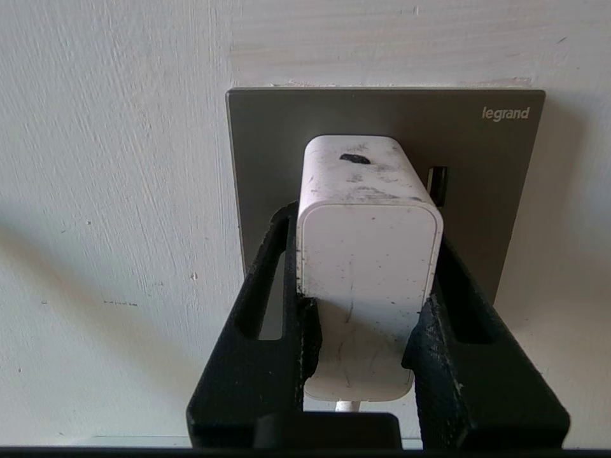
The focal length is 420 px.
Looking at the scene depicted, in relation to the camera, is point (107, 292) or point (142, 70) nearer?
point (142, 70)

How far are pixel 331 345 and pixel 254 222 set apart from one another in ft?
0.155

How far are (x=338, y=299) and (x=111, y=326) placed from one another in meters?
0.108

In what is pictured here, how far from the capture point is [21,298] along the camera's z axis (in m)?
0.156

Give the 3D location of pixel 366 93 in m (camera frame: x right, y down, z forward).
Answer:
(0.016, -0.036, 0.111)

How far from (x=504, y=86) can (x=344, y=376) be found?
9.2 centimetres

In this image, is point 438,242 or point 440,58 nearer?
point 438,242

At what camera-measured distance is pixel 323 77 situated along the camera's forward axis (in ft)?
0.385

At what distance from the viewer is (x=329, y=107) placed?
113 millimetres

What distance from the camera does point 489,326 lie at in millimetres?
80

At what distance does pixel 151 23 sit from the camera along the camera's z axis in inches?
4.49

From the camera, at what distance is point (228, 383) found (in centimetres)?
6.9

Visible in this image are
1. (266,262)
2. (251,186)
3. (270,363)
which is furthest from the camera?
(251,186)

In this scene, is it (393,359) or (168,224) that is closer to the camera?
(393,359)

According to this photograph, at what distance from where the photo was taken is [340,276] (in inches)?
3.56

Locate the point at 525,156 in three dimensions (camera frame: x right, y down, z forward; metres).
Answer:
(0.063, -0.021, 0.117)

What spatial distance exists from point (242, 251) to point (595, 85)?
117mm

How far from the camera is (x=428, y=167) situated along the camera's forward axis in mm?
119

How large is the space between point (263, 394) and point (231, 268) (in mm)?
83

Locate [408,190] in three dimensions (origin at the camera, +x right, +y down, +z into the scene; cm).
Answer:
(2.2, -0.8, 8.7)

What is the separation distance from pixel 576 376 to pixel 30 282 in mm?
222

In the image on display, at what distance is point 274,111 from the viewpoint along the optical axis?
11.4cm

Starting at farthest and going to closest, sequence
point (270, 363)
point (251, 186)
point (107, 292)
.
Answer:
point (107, 292) > point (251, 186) > point (270, 363)
